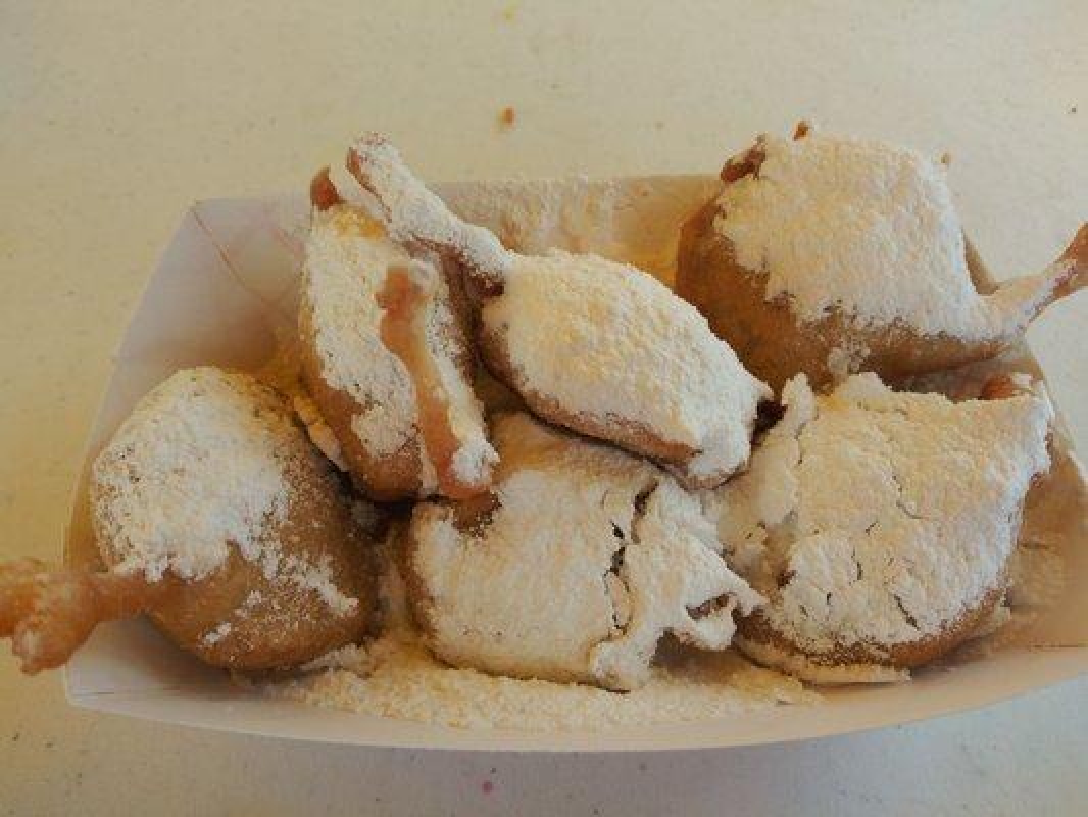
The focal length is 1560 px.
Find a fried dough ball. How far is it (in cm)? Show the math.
Position in the image: (584, 335)
Edges: (348, 164), (748, 454)
Apparent size = √((748 − 348)² + (454 − 164)²) = 494 px
Actual size ≈ 8.6 cm
Distance = focal length × actual size ÷ apparent size = 1560 × 8.6 ÷ 494 = 27.2 cm
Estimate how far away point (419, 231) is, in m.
0.278
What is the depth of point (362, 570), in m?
0.286
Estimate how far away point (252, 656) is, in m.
0.272
